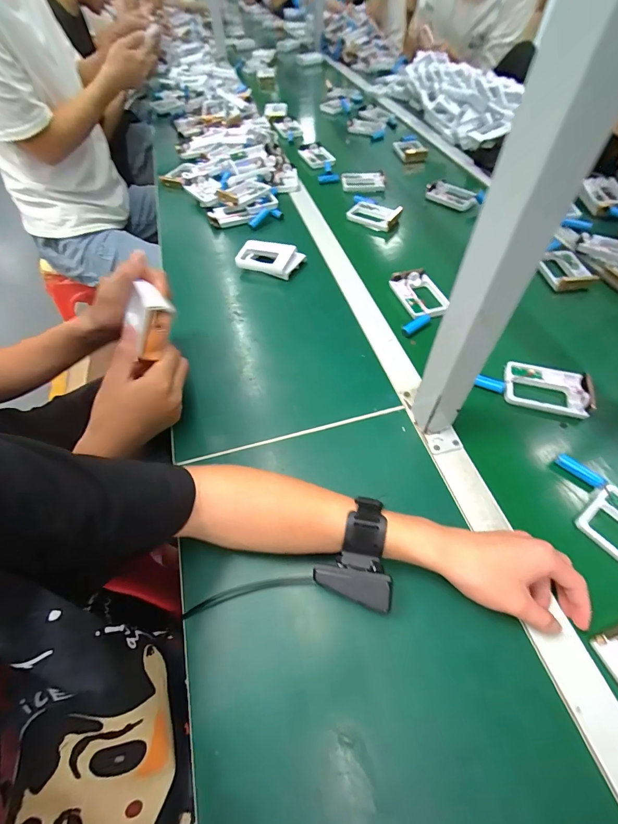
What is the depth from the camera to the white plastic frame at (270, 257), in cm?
64.0
